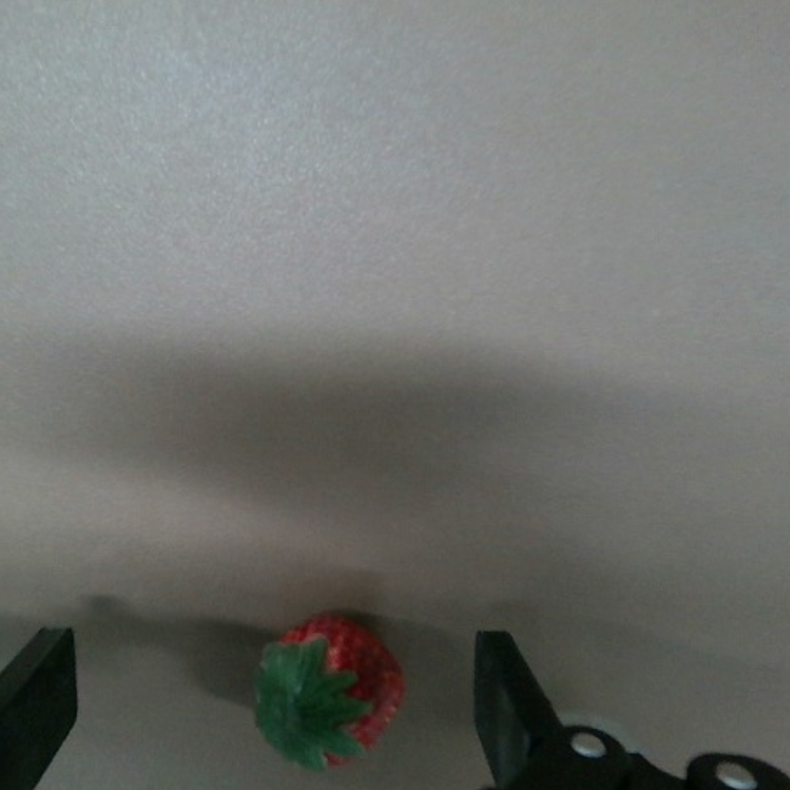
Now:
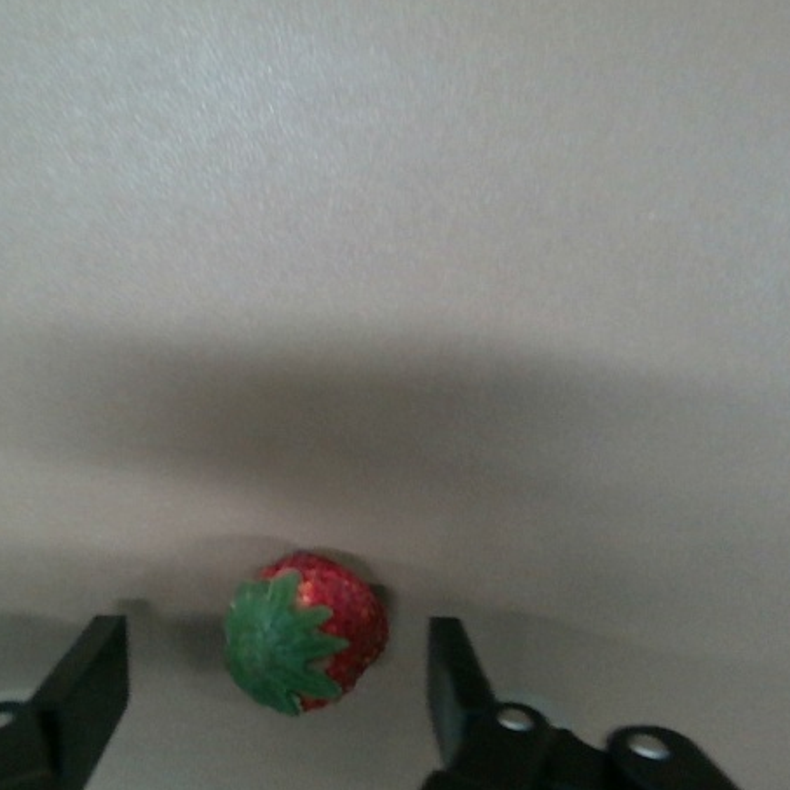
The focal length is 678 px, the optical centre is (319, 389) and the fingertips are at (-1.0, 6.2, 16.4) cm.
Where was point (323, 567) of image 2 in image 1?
[348, 632]
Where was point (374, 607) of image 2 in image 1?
[394, 667]
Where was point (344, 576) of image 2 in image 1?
[368, 641]
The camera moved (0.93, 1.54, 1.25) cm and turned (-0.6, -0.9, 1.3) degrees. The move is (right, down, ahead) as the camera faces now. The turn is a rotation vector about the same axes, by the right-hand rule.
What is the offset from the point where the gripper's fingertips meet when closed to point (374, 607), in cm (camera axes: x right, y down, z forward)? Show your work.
In image 1: (394, 667)
Lens distortion: small
Corrected for the turn = (394, 667) rotated by (0.6, 0.9, -1.3) degrees = (411, 657)
Disparity in y = 657 - 607 = 50 px
Pixels from centre = 657 - 389 = 268 px
Depth = (focal length * move down - pixels from centre * move ahead) / disparity = (678 * 1.54 - 268 * 1.25) / 50 = (1044.12 - 335) / 50 = 709.12 / 50 = 14.2 cm
Right of the camera = (x - centre x) * depth / focal length = (374 - 319) * 14.2 / 678 = 1.2 cm
Down from the camera = (y - centre y) * depth / focal length = (607 - 389) * 14.2 / 678 = 4.6 cm
From the fingertips = (right, down, depth) - fingertips = (1.2, 4.6, 14.2) - (-1.0, 6.2, 16.4) = (2.2, -1.6, -2.2) cm
If I closed now, would that point be between the fingertips? no
